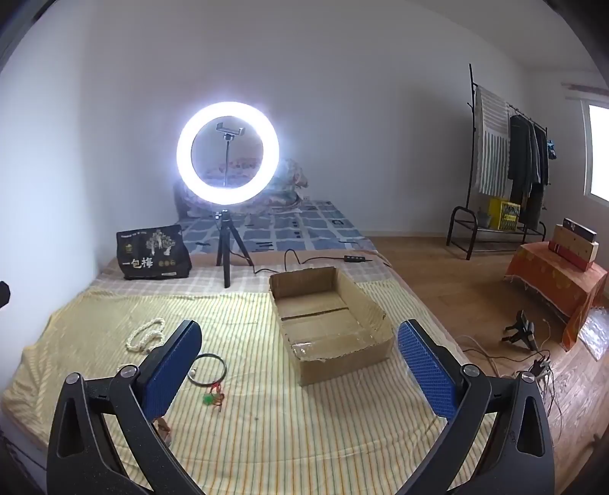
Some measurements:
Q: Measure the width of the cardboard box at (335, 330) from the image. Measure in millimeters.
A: 188 mm
